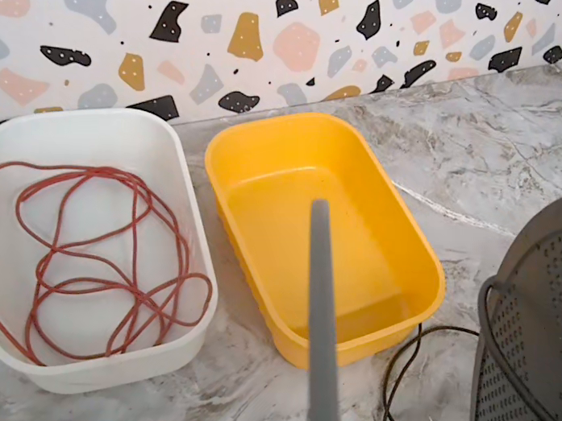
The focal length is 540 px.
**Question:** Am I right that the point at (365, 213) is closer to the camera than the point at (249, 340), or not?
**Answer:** nope

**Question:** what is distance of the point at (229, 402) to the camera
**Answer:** approx. 0.443 metres

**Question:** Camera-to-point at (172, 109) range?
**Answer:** approx. 0.651 metres

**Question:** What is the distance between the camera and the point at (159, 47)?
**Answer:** approx. 0.596 metres

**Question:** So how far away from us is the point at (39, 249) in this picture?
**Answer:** approx. 0.510 metres

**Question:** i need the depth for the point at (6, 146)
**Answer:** approx. 0.520 metres

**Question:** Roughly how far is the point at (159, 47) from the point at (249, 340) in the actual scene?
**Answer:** approx. 0.295 metres

